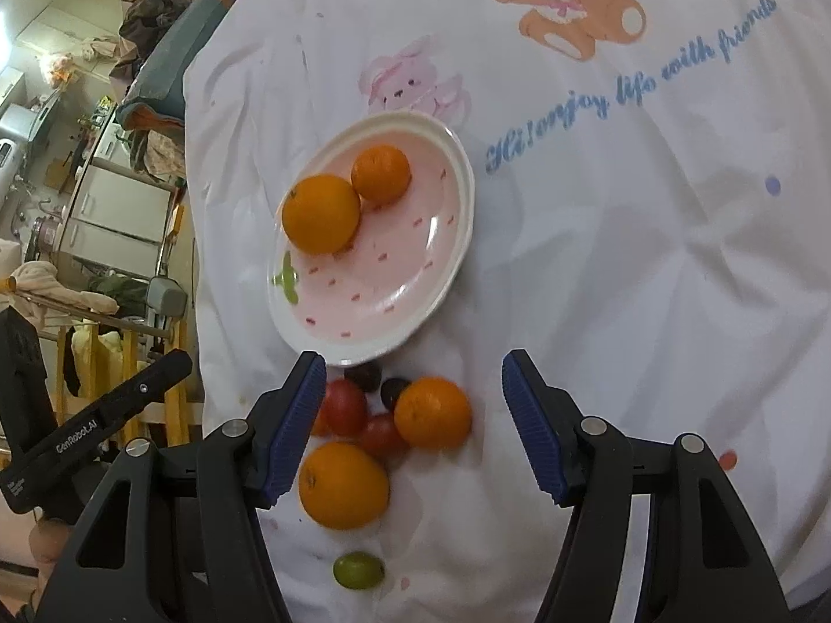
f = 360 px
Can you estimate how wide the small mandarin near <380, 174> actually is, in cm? 4.5cm, roughly.
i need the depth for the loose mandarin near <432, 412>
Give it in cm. Depth: 17.3cm.
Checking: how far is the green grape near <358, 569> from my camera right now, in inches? Somewhere near 6.6in.
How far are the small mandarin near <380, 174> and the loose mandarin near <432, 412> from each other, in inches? Approximately 6.4in.
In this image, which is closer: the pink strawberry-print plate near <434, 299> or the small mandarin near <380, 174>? The pink strawberry-print plate is closer to the camera.
